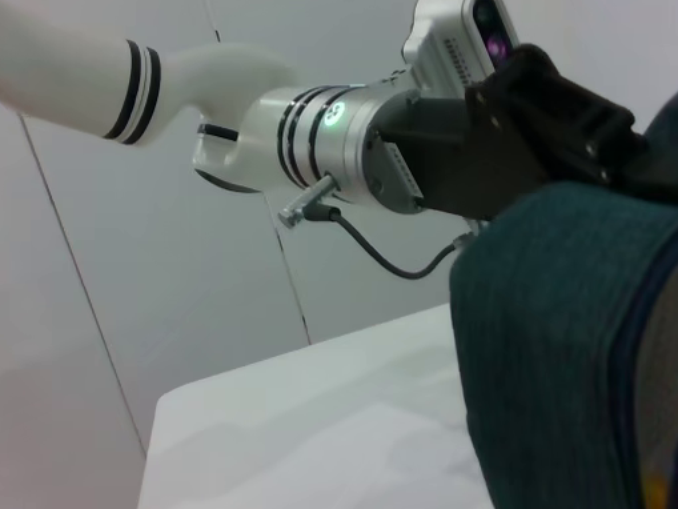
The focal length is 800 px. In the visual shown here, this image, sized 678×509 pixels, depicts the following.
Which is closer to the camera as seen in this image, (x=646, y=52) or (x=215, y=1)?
(x=646, y=52)

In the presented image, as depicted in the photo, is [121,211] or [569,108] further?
[121,211]

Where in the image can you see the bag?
[574, 371]

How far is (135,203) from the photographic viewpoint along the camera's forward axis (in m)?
1.389

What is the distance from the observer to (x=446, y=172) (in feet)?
1.249

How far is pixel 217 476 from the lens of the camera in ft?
1.819

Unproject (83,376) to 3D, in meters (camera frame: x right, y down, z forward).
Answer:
(-0.462, 0.220, 1.447)

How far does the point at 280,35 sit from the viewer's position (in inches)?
52.81

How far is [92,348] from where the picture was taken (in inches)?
56.59

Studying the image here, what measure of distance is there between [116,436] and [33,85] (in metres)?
1.149

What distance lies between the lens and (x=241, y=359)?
1.465 m

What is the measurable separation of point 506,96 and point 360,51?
3.568 ft

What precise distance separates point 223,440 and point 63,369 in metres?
0.932

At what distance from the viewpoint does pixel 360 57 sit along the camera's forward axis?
1.358 m

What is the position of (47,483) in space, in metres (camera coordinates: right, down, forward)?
(-0.541, 0.424, 1.488)

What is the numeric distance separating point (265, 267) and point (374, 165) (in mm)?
1026

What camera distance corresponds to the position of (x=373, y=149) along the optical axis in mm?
414

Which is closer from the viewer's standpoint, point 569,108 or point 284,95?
point 569,108
